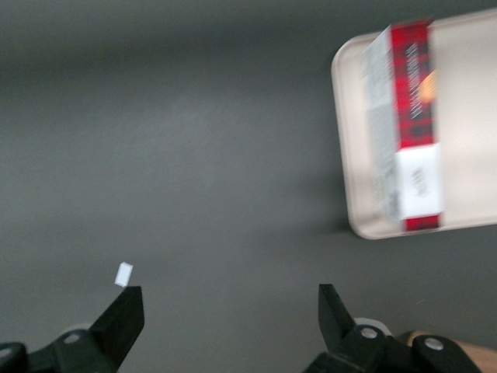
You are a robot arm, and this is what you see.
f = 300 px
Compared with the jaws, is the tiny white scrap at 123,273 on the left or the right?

left

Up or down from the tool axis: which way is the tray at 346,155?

up

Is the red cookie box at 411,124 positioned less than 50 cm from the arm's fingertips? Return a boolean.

true

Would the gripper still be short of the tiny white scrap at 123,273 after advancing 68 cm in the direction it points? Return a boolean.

false

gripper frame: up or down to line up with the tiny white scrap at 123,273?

down

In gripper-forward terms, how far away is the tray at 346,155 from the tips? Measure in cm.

26.0 cm

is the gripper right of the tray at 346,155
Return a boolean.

false

